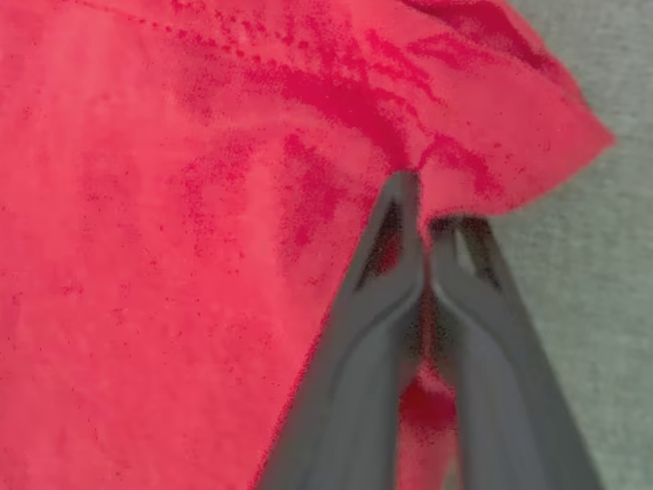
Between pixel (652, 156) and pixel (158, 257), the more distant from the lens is pixel (158, 257).
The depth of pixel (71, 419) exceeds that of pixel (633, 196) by 42 millimeters.
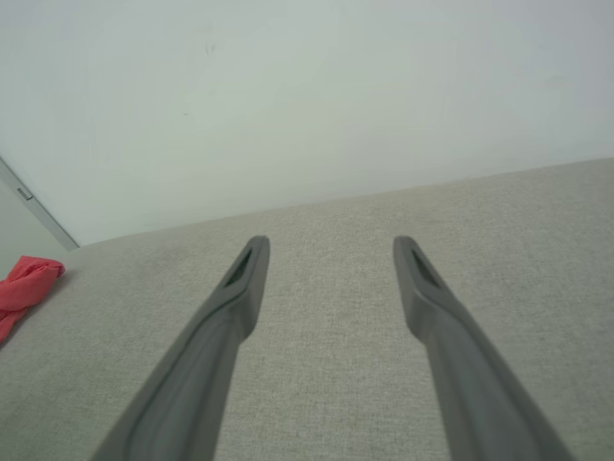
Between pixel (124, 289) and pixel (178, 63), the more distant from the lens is pixel (178, 63).
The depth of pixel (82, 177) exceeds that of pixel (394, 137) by 212 millimeters.
